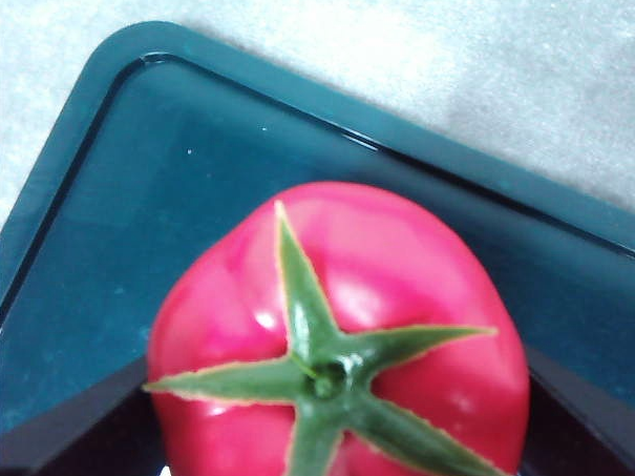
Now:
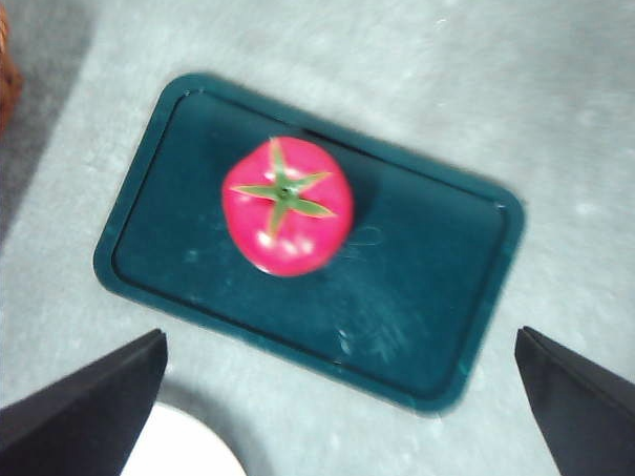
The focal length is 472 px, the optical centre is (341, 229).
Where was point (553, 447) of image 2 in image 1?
on the gripper
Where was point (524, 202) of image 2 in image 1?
out of view
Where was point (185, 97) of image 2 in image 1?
[136, 66]
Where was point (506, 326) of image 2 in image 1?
out of view
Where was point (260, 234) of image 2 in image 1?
out of view
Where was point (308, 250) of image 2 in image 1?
out of view
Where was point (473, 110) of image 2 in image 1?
out of view
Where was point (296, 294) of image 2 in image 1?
out of view
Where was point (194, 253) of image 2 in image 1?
hidden
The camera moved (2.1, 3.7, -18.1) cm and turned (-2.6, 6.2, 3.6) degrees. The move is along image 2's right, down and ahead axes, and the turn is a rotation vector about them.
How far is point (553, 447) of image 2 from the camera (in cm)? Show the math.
Same point in image 1: it moves with the camera, so can't triangulate
Estimated depth: about 10.6 cm
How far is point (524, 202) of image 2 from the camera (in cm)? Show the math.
Same point in image 1: out of view, so can't triangulate
Estimated depth: about 32.6 cm
